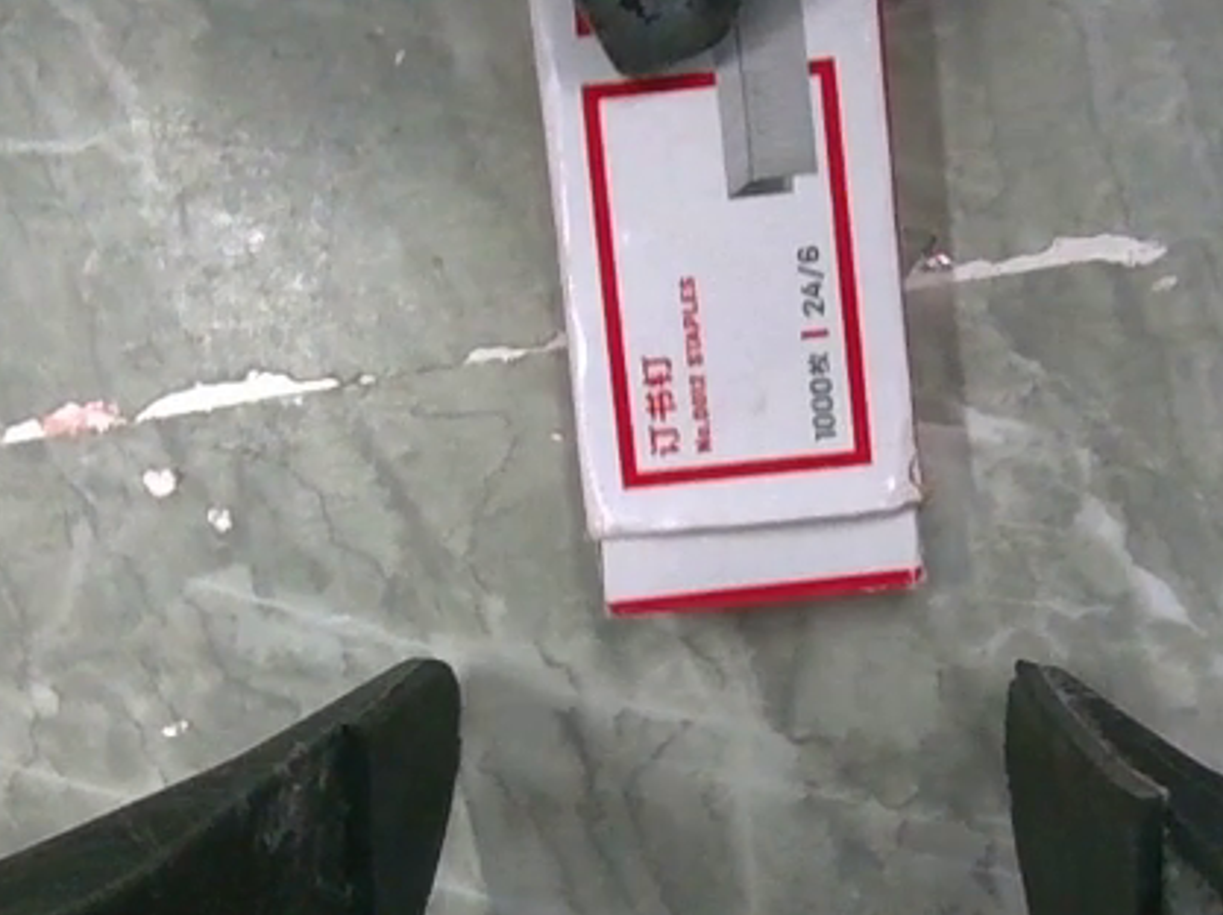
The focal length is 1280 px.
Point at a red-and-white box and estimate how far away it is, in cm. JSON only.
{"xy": [722, 168], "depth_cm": 13.6}
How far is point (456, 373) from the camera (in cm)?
15.3
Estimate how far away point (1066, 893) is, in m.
0.114
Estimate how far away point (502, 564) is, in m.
0.155
